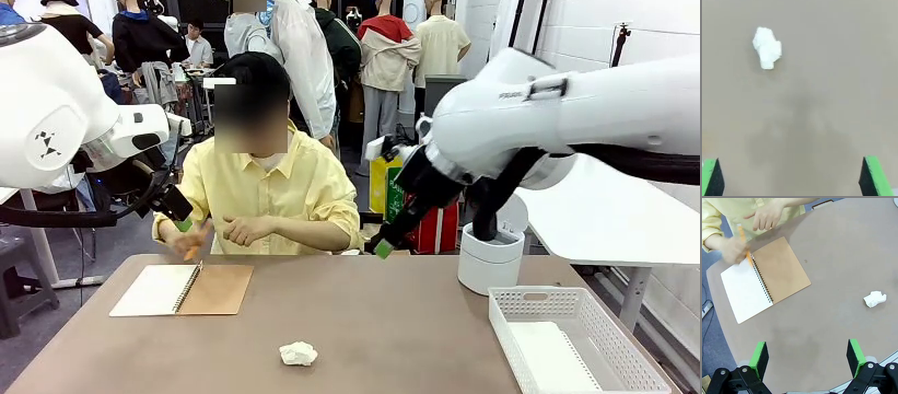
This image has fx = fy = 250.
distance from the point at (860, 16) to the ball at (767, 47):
179 mm.
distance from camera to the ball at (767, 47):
406 mm.
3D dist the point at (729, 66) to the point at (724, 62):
13 mm.
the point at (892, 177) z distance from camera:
397 mm.
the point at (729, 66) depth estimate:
418 mm.
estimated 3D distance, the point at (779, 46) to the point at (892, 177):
301 mm.
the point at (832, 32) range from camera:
424 mm.
